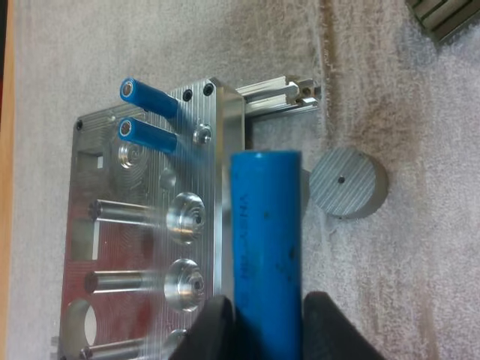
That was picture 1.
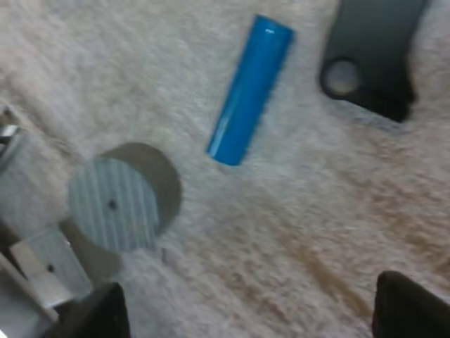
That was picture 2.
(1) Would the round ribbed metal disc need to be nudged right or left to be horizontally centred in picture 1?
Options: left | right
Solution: left
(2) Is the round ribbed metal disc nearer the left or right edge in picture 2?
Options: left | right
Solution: left
